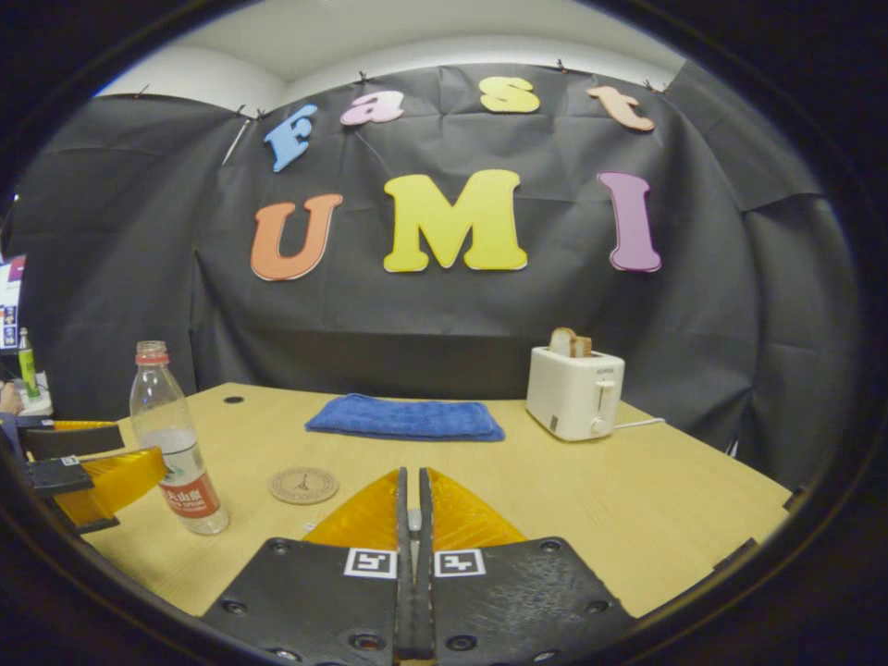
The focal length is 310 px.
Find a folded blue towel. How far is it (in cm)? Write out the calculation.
Position in the image: (403, 417)
Edge pixels: (317, 413), (499, 425)
Apparent size = sqrt((499 - 317)^2 + (425 - 413)^2) = 182 px
True size ≈ 35.2 cm
Depth = focal length * true size / apparent size = 310 * 35.2 / 182 = 60.0 cm
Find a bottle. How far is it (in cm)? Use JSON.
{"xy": [178, 453], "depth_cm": 19.2}
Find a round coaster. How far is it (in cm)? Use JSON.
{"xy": [304, 483], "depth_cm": 34.4}
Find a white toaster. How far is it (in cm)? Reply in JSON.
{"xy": [573, 393], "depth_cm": 46.5}
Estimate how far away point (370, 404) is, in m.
0.627
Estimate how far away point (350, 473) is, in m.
0.391
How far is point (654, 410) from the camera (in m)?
0.611
